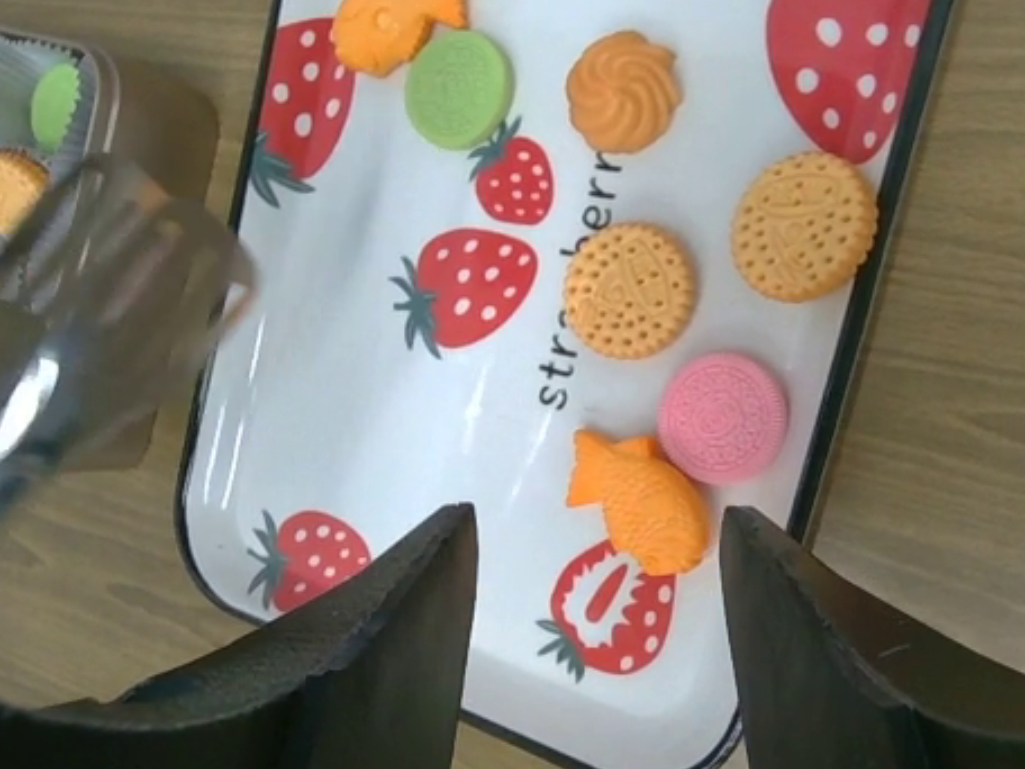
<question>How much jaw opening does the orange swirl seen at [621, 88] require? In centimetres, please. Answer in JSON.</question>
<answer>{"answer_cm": 4.0}</answer>
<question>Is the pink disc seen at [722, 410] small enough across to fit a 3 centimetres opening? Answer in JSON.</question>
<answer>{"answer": false}</answer>
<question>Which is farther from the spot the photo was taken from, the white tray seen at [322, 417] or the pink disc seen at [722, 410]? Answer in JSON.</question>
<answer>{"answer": "white tray"}</answer>
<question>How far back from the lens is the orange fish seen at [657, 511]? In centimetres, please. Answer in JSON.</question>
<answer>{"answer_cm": 29.3}</answer>
